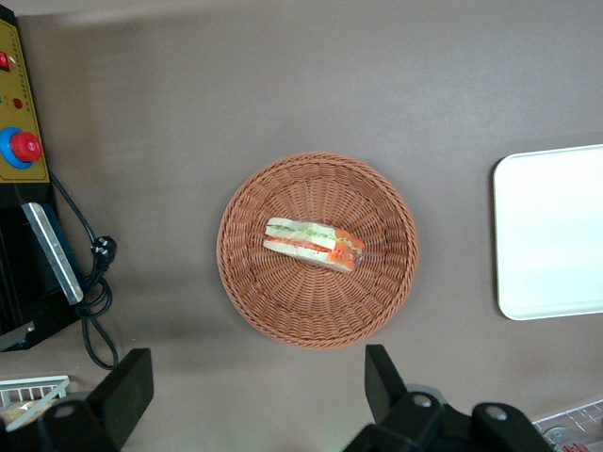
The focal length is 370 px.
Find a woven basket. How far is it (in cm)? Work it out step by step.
Location: (304, 305)
Edges: (217, 250), (417, 250)
Span in pixels = 417 − 217 = 200 px
Real span ≈ 29.4 cm
Distance = focal length × real span / span in pixels = 370 × 29.4 / 200 = 54.4 cm
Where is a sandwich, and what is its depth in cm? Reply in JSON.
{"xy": [323, 245], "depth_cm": 46.7}
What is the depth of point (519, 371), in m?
0.609
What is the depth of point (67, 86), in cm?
56.4
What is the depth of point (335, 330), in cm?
56.6
